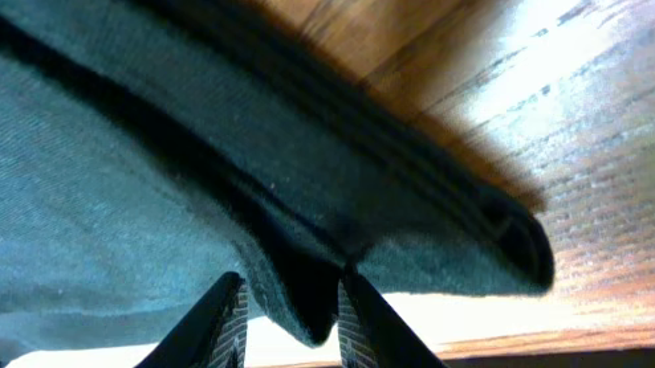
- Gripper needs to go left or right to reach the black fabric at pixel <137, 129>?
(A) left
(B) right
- (A)
